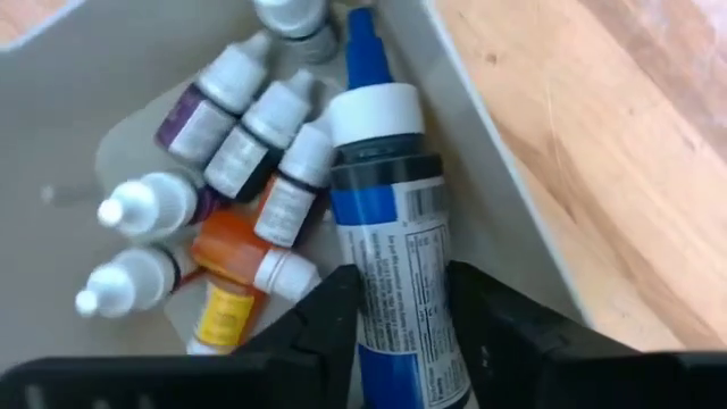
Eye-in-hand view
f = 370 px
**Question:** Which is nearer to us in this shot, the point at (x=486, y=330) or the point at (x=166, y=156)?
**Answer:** point at (x=486, y=330)

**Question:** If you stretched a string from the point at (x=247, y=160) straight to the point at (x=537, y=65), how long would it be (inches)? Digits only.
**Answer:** 3.8

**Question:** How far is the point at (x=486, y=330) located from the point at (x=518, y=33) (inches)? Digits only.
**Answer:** 3.6

